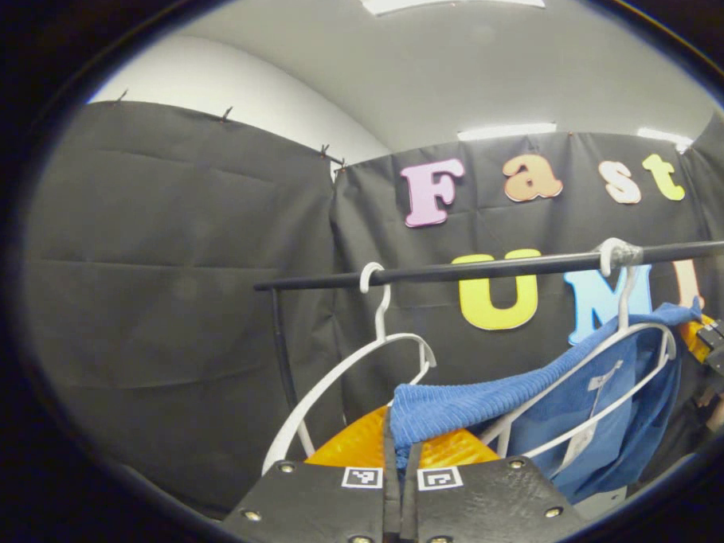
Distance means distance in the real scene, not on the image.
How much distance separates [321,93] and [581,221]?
223.3 centimetres

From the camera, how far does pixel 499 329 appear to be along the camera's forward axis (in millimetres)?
788

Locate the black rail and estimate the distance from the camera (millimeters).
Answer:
(512, 267), 203 millimeters

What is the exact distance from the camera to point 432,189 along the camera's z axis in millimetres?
1000

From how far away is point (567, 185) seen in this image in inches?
27.69

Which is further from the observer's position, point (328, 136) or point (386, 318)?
point (328, 136)

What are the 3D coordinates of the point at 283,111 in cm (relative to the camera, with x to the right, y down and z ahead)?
(-58.0, -120.7, 133.8)

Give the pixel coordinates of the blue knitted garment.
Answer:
(464, 400)

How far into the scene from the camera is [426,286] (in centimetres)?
95.5

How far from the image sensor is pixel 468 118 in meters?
2.02

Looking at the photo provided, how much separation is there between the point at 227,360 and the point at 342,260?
668 millimetres

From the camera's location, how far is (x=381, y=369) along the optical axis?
90.5 centimetres

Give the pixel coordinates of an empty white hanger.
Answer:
(326,382)

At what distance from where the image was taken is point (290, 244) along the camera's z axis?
0.99 metres

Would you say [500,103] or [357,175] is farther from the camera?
[500,103]

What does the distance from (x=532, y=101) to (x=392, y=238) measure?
2.26m

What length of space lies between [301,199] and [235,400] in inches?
37.05

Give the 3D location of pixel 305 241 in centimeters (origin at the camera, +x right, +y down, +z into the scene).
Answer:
(-24.0, -14.1, 104.4)

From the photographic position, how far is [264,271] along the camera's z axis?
2.860 feet
